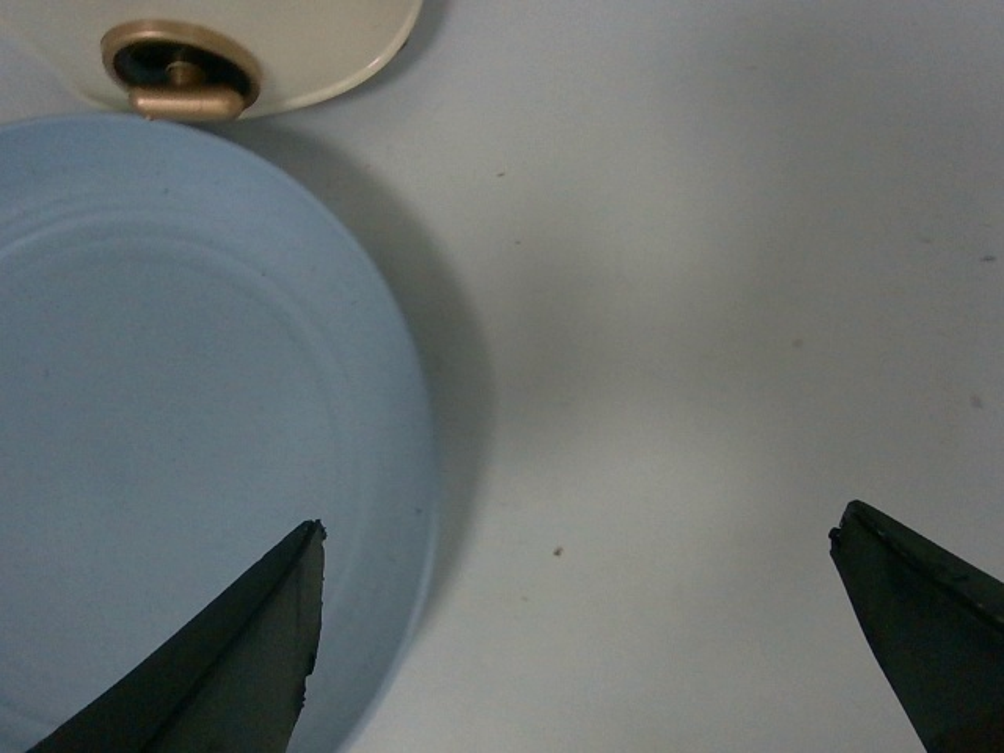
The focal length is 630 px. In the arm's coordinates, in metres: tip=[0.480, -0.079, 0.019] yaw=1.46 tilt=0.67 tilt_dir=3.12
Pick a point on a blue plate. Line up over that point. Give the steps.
Blue plate: at (210, 375)
Spot straight below the gripper: (546, 499)
Gap right in the picture ~ -0.110 m
Gap up in the picture ~ 0.038 m
Picture right, in the arm's axes = (cos(yaw), sin(yaw)) = (cos(1.46), sin(1.46)) = (0.111, 0.994)
Picture up, in the arm's axes = (-sin(yaw), cos(yaw)) = (-0.994, 0.111)
Move = gap right * picture right + gap up * picture up = -0.110 * (0.111, 0.994) + 0.038 * (-0.994, 0.111) = (-0.050, -0.105) m
New position = tip + move = (0.480, -0.079) + (-0.050, -0.105) = (0.430, -0.184) m
Length of the move = sqrt((-0.050)**2 + (-0.105)**2) = 0.116 m
Lined up to begin with (within 0.02 m)? 0.116 >= 0.02, so no
